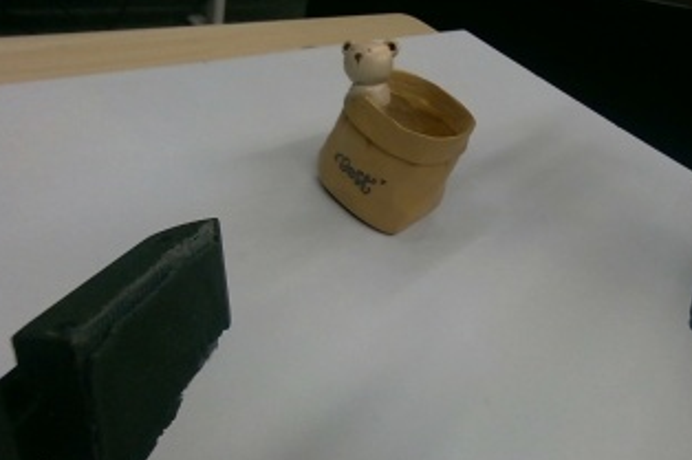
How far is the tan holder from where the picture was taken in m? Just the number. 0.264
Jaw opening for the tan holder in m? Just the number. 0.072
